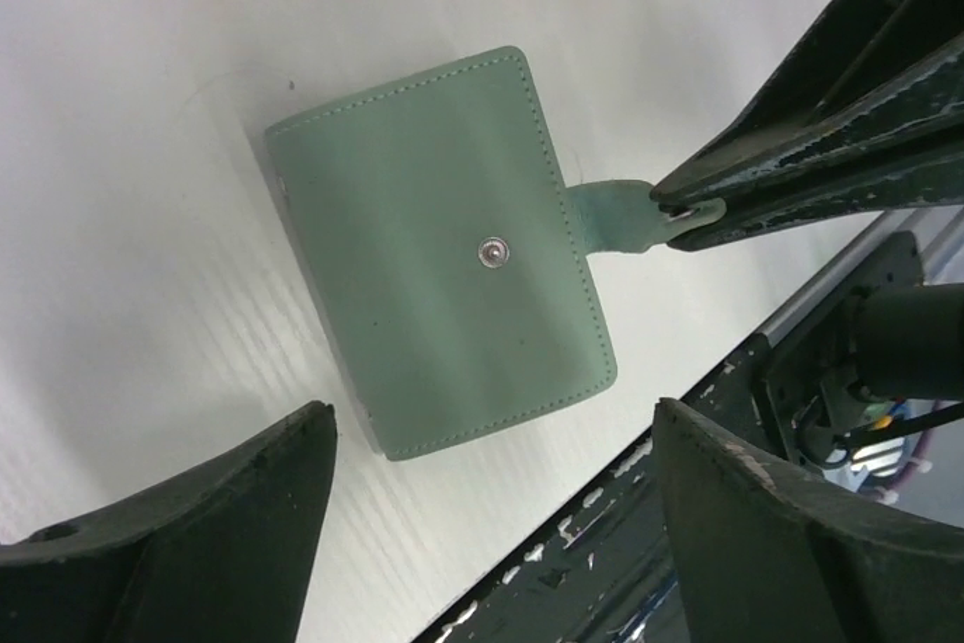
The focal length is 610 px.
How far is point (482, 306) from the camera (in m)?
0.175
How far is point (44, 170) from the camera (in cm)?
14.6
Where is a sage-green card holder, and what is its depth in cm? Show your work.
Location: (448, 235)
Endpoints: (428, 72), (542, 414)
Span in pixels = √((542 − 428)² + (414 − 72)²) = 360 px
Real span ≈ 10.2 cm
Distance = focal length × real span / span in pixels = 610 × 10.2 / 360 = 17.3 cm
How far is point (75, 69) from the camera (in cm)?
15.0
